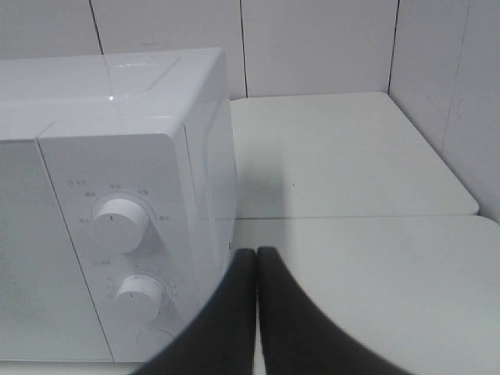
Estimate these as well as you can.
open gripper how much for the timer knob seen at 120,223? 1.4 inches
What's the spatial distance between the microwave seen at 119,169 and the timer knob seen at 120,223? 1.4 inches
